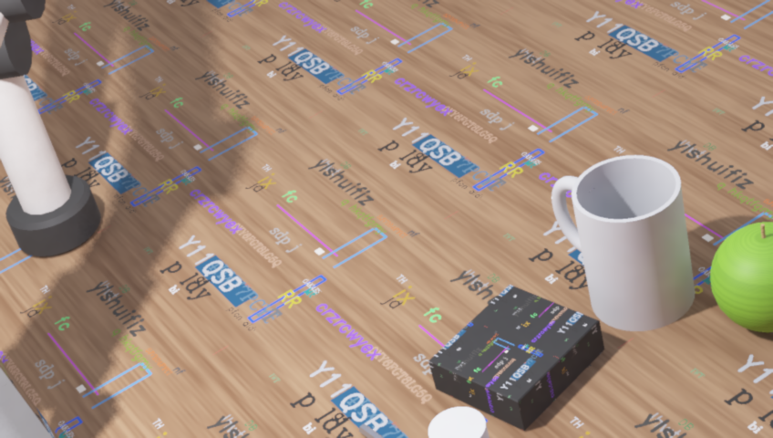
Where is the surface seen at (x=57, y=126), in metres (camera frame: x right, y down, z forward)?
(-0.295, -0.083, 1.458)

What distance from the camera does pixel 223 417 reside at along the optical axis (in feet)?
3.631

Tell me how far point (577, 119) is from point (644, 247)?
0.885 feet

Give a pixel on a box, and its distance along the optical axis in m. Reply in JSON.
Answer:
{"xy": [517, 356], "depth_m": 1.051}

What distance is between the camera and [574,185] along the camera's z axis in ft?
3.511

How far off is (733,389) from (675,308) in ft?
0.254

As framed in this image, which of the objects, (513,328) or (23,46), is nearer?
(513,328)

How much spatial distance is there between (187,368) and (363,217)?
19.0cm

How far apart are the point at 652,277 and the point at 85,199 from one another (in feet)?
1.576

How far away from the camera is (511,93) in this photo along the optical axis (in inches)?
52.88

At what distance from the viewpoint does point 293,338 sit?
3.795 feet

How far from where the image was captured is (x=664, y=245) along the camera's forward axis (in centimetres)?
104.7

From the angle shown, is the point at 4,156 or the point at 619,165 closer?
the point at 619,165

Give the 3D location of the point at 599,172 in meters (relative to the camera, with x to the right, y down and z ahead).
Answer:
(0.142, -0.031, 1.084)

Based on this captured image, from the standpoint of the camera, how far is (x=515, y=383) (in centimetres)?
103.2

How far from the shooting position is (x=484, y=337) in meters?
1.073

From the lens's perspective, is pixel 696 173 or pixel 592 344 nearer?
pixel 592 344

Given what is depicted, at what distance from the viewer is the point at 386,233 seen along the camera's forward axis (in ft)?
4.036
